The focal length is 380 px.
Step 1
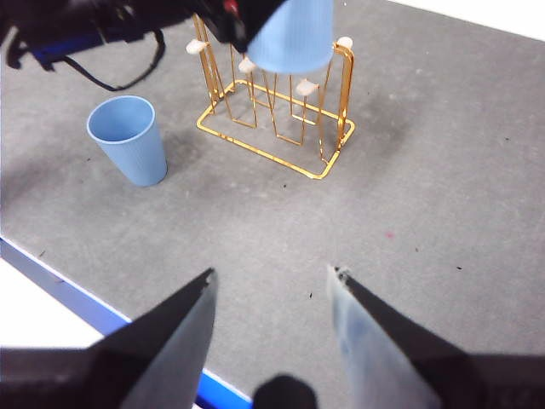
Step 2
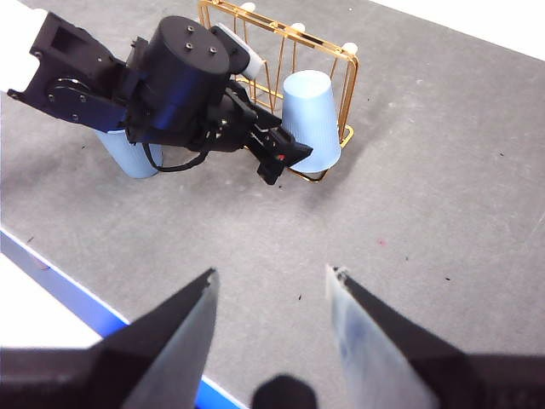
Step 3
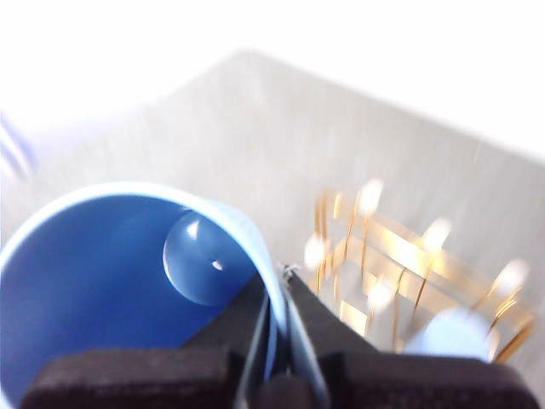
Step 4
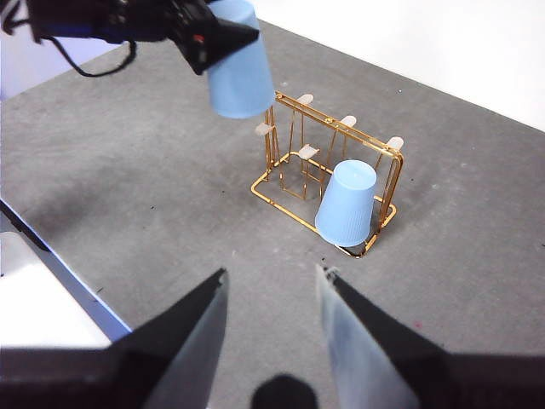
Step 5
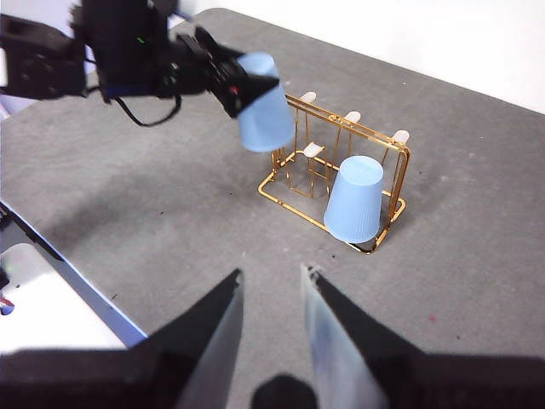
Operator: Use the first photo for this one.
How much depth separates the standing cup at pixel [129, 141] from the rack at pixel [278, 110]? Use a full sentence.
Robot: The range offset of the rack at pixel [278, 110] beyond the standing cup at pixel [129, 141] is 167 millimeters.
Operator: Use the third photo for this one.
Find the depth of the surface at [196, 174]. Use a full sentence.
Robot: The image puts the surface at [196, 174] at a depth of 682 millimeters.
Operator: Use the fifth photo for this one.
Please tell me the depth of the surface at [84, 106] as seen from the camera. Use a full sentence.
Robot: Along the camera's viewing axis, the surface at [84, 106] is 835 millimeters out.
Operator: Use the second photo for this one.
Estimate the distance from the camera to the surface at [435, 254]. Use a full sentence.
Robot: From where the picture was taken, the surface at [435, 254] is about 491 millimeters away.
